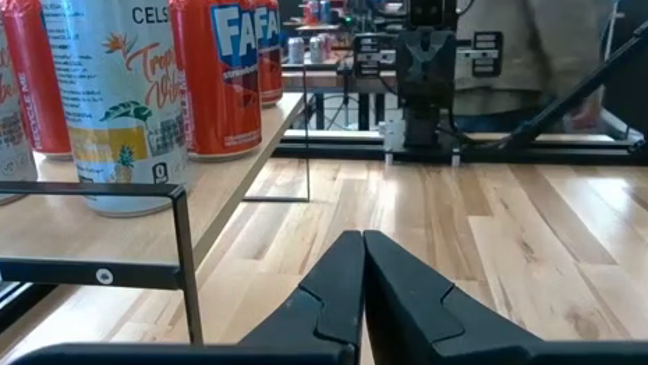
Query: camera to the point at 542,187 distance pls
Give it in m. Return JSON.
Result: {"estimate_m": 0.637}
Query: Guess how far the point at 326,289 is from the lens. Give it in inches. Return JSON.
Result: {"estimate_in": 2.9}
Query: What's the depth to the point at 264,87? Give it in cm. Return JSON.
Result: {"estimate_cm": 46.5}
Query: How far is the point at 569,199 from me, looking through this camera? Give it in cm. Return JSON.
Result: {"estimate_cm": 59.9}
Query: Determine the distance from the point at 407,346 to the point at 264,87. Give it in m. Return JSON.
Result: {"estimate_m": 0.421}
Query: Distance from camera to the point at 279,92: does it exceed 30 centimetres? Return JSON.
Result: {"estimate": true}
